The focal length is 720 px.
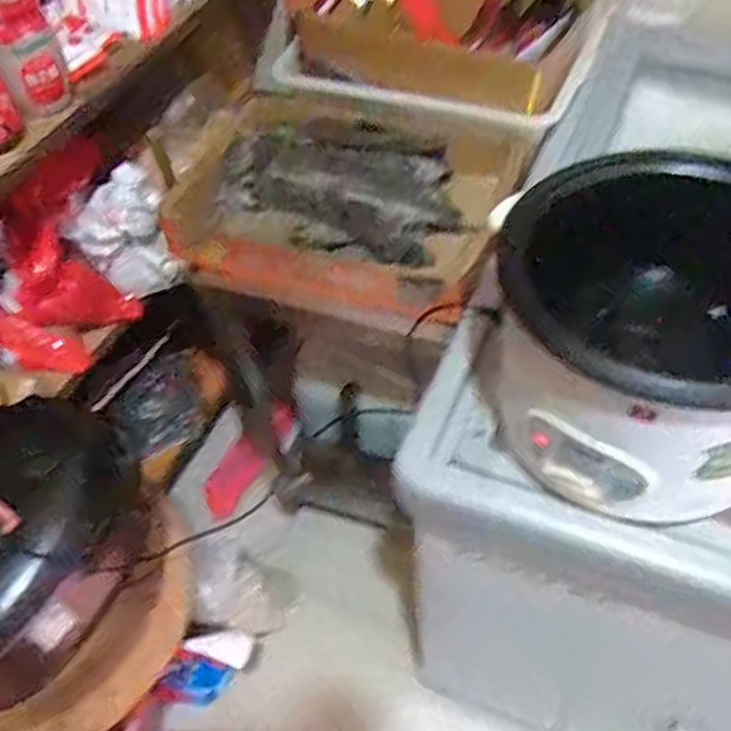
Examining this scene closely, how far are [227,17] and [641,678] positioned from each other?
137.8 cm

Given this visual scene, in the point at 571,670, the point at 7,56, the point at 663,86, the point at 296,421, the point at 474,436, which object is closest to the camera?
the point at 474,436

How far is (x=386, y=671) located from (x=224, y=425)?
2.016ft

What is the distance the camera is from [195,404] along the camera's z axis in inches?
61.54

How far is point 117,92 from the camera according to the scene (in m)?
1.102

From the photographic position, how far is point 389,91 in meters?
1.085

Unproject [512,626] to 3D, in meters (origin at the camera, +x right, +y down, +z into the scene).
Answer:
(0.281, 0.498, 1.378)

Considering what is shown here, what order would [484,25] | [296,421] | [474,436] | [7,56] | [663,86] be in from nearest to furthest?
[474,436] → [7,56] → [484,25] → [663,86] → [296,421]

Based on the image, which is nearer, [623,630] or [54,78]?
[54,78]

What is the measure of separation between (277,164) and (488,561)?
2.789 feet

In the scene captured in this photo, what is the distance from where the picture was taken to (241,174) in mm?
1075

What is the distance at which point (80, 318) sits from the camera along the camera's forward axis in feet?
3.941

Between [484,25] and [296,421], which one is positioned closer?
[484,25]

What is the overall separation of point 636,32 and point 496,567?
979mm

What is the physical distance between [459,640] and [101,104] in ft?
3.701

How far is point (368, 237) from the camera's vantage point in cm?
94.8

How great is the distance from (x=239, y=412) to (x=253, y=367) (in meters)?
0.108

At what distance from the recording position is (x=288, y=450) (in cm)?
153.9

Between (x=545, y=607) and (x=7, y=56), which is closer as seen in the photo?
(x=7, y=56)

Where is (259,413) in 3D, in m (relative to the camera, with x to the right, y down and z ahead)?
(-0.236, 0.107, 1.602)

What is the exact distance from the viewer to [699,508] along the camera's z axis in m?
0.650

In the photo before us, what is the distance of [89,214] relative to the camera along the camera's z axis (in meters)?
1.174

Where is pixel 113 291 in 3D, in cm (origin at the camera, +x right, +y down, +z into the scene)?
(-42.4, -12.4, 121.6)
